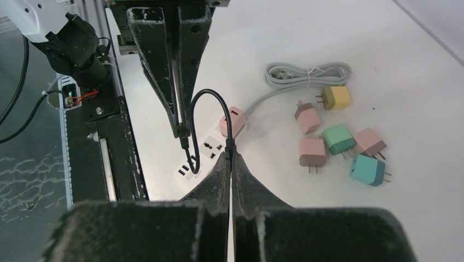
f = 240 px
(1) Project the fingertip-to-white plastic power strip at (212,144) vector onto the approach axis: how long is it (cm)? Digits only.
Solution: 15.8
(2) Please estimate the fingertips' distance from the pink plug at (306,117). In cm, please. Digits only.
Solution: 30.2
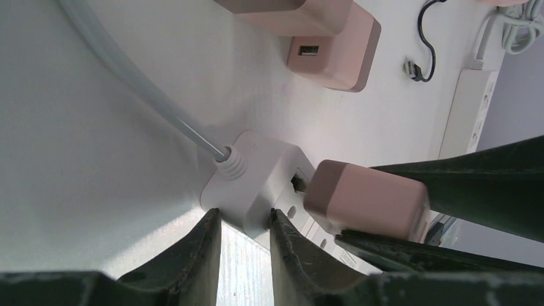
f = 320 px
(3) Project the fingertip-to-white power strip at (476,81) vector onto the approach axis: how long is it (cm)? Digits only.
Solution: 25.3
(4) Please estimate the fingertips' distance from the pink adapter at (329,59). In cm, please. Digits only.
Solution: 8.7
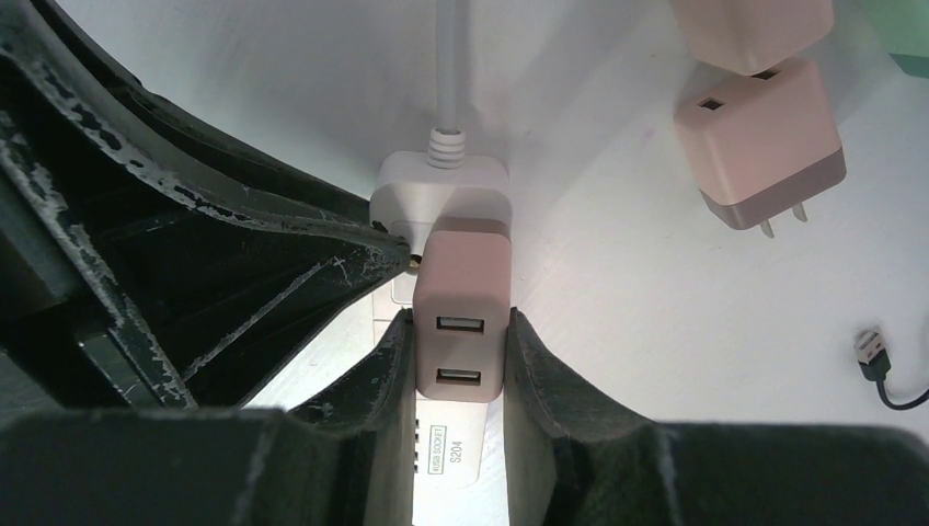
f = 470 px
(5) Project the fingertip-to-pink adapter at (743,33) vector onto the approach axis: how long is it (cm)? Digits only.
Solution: 4.2
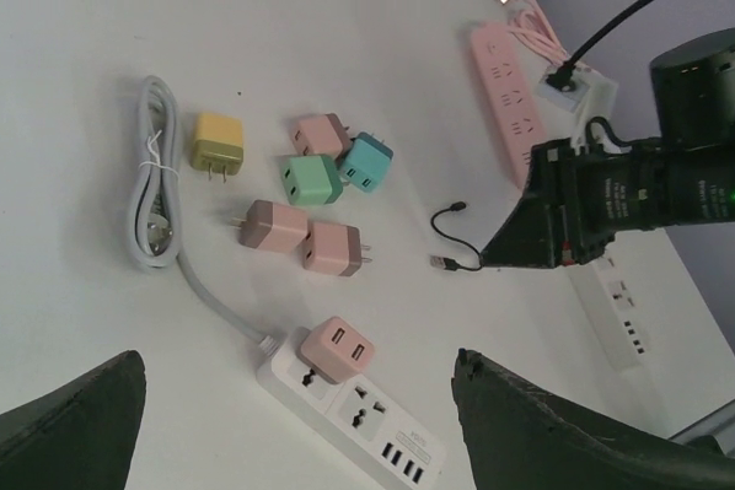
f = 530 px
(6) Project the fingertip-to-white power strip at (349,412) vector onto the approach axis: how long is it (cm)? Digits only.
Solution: 10.4
